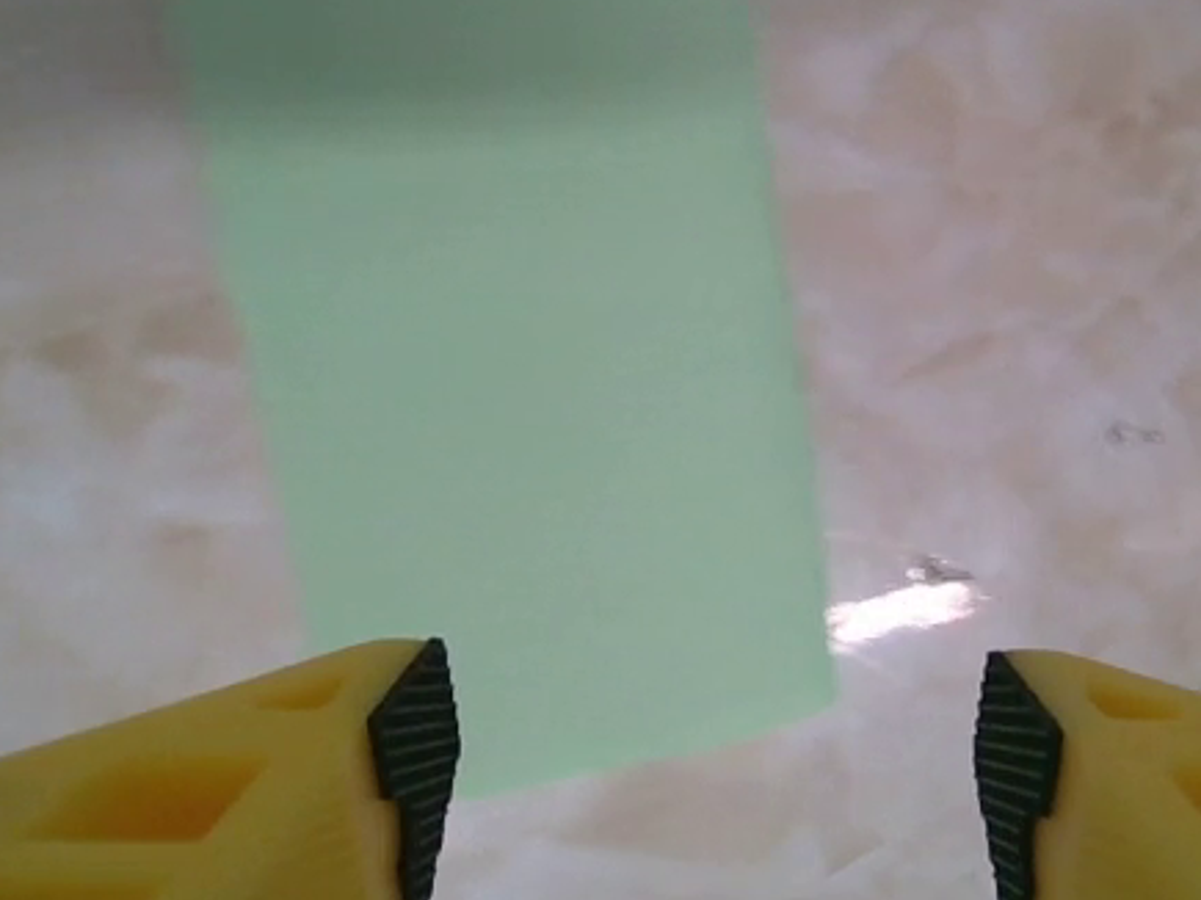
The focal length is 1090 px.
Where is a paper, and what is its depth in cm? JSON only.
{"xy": [492, 238], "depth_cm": 19.6}
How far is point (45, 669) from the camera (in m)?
0.183
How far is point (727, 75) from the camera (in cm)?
20.6
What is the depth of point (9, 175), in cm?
17.3
